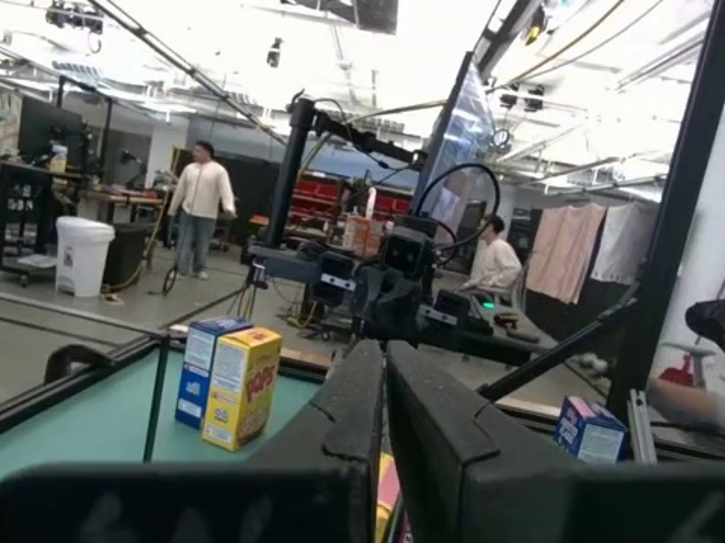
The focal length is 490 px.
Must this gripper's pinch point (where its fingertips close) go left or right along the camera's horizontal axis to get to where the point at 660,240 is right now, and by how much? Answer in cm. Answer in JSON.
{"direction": "right", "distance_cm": 41.8}

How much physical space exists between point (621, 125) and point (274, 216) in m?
4.09

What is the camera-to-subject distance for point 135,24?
4.47 meters

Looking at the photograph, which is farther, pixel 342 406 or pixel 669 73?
pixel 669 73

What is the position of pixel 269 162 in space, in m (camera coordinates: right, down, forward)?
(-0.945, -1.104, 4.915)

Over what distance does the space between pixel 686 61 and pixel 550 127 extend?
1155 mm

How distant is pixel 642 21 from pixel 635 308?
11.046ft

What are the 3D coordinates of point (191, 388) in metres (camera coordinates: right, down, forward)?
(-0.199, 0.136, 0.556)

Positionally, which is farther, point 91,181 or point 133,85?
point 133,85

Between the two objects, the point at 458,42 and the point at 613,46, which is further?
the point at 458,42

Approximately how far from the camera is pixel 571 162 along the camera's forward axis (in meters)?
4.55

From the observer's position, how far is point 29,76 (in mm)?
4620

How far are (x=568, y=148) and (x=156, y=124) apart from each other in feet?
13.07

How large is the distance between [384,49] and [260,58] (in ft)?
4.01

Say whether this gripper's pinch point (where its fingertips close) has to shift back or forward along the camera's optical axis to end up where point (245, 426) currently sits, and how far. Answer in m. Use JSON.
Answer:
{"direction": "forward", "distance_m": 0.427}

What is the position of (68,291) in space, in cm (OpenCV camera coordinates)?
(-233.4, 16.2, 375.2)

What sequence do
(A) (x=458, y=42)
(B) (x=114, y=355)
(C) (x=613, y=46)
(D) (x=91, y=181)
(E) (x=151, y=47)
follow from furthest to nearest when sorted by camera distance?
(E) (x=151, y=47)
(D) (x=91, y=181)
(A) (x=458, y=42)
(C) (x=613, y=46)
(B) (x=114, y=355)

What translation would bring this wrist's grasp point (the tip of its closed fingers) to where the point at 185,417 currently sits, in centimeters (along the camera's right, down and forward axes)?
(-21.3, 15.0, 45.0)

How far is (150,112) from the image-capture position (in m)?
4.83

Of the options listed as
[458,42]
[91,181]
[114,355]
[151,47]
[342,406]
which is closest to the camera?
[342,406]

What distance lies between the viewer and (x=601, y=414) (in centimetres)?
54.0

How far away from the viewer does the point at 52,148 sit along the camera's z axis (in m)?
3.96

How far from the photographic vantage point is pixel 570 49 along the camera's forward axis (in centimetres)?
368.2

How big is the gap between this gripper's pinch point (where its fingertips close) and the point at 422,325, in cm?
46.9

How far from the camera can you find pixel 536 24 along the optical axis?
3400mm

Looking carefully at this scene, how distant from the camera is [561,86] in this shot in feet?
14.06

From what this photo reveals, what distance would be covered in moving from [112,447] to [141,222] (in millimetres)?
4265
